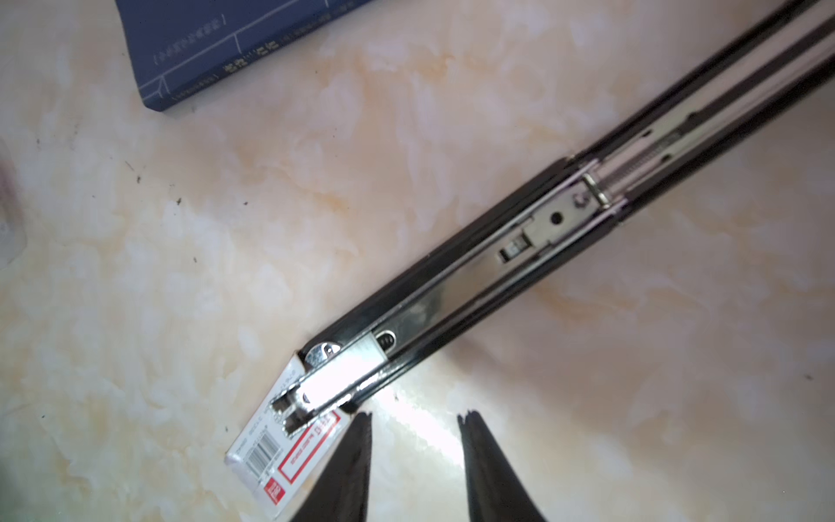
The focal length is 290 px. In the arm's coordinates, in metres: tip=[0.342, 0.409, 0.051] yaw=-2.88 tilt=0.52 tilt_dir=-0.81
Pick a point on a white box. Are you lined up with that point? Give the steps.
White box: pixel (271, 456)
Spot straight below the gripper: (434, 379)
Gap right in the picture ≈ -0.080 m
Gap up in the picture ≈ -0.040 m
Picture right, in the arm's axes = (cos(yaw), sin(yaw)) = (cos(-2.88), sin(-2.88)) = (-0.966, -0.259)
Picture up, in the arm's axes = (-sin(yaw), cos(yaw)) = (0.259, -0.966)
Move = gap right * picture right + gap up * picture up = -0.080 * (-0.966, -0.259) + (-0.040) * (0.259, -0.966) = (0.067, 0.059) m
Target = tip + move = (0.342, 0.409) + (0.067, 0.059) = (0.409, 0.468) m
Length of the move = sqrt(0.067^2 + 0.059^2) = 0.089 m
Lined up (within 0.02 m)? 0.089 >= 0.02, so no
